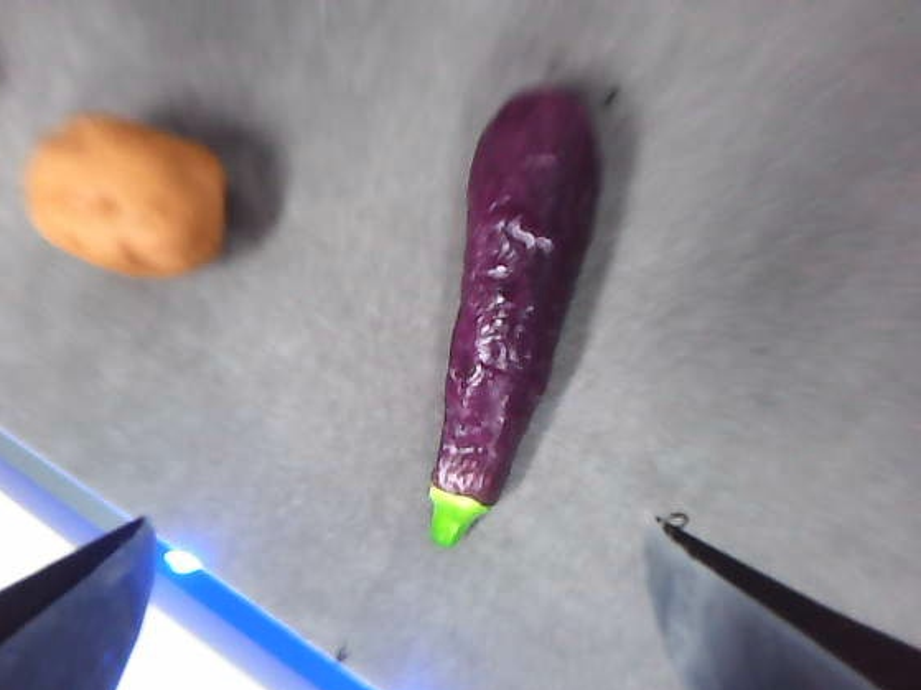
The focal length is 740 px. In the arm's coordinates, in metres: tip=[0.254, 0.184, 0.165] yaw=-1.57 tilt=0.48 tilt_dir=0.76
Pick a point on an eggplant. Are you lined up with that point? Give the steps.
Eggplant: at (519, 279)
Going straight down, the gripper lands at: (545, 450)
Gap right in the image ≈ -0.003 m
Gap up in the image ≈ 0.061 m
Image right, in the arm's axes = (cos(yaw), sin(yaw)) = (cos(-1.57), sin(-1.57)) = (0.001, -1.000)
Image up, in the arm's axes = (-sin(yaw), cos(yaw)) = (1.000, 0.001)
Move = gap right · image right + gap up · image up = -0.003 · (0.001, -1.000) + 0.061 · (1.000, 0.001) = (0.061, 0.003) m
Goal = tip + move = (0.254, 0.184) + (0.061, 0.003) = (0.315, 0.187) m
Distance to move = √(0.061² + 0.003²) = 0.061 m
Lined up (within 0.02 m)? 0.061 ≥ 0.02, so no
